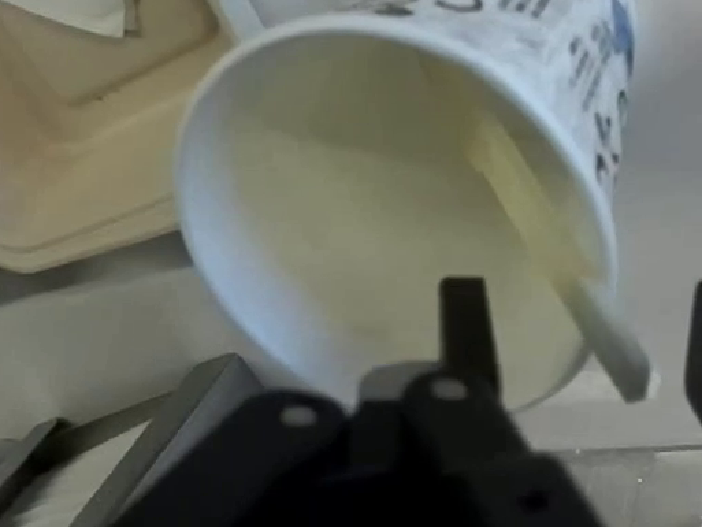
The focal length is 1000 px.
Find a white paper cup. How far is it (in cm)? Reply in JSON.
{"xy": [534, 13], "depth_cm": 19.7}
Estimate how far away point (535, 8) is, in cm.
20.0
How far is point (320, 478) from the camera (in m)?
0.114
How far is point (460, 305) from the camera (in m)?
0.155
